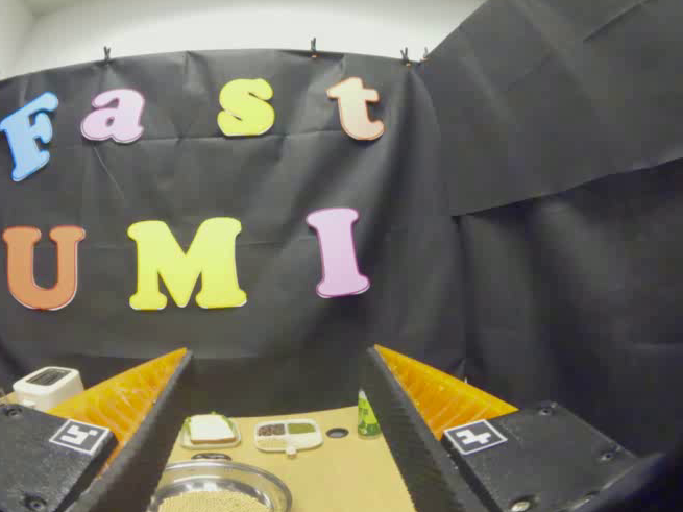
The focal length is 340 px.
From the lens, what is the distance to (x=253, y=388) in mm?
960

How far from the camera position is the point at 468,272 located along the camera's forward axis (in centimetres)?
107.0

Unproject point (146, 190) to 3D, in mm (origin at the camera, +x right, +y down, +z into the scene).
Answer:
(-606, -227, 905)

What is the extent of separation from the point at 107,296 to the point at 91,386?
35.5cm

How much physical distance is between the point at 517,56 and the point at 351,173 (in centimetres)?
72.6

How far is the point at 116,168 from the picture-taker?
85.8 centimetres

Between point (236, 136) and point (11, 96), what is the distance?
94.2 cm

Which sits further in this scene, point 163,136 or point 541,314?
point 163,136

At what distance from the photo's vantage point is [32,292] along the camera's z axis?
70.0 cm

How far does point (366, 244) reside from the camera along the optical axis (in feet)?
3.500

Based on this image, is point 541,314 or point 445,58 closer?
point 541,314

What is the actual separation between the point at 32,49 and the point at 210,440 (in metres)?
2.204

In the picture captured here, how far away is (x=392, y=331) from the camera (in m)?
1.085

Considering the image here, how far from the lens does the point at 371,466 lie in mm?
582

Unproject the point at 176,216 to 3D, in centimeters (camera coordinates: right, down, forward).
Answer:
(-50.5, -13.3, 93.8)

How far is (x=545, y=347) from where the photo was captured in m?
0.776

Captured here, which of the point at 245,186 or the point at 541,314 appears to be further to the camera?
the point at 245,186
